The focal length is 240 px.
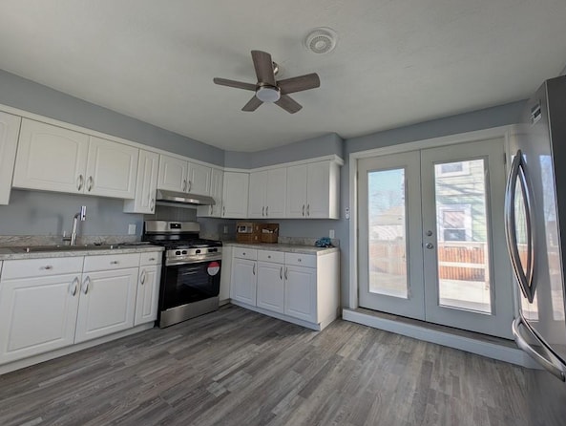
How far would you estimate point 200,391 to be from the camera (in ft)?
6.03

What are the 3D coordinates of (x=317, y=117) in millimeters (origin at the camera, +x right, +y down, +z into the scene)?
(415, -1150, 2821)

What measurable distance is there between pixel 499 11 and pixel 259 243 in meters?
3.50

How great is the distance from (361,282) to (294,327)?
1078mm

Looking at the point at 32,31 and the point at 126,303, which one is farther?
the point at 126,303

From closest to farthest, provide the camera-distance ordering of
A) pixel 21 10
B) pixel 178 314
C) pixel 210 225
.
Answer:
pixel 21 10
pixel 178 314
pixel 210 225

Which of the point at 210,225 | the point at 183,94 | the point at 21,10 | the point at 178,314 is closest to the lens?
the point at 21,10

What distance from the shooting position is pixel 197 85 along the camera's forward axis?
89.1 inches

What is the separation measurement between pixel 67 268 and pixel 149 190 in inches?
47.8

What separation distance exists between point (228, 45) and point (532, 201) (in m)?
2.03

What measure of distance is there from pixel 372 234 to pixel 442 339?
1.34 m

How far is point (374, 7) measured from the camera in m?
1.38

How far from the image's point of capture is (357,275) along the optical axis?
331 centimetres

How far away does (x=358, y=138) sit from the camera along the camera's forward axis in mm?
3376

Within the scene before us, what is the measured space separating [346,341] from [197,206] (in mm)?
2863

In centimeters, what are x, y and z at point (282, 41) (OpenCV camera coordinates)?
(0, -122, 167)

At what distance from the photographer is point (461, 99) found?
2.34 m

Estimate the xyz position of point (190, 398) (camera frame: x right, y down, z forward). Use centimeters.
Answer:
(-65, 131, 176)

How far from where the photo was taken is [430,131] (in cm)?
280

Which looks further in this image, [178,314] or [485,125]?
[178,314]

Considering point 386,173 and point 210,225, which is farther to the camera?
point 210,225

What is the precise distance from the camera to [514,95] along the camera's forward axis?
2236 millimetres

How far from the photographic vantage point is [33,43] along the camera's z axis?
183 centimetres
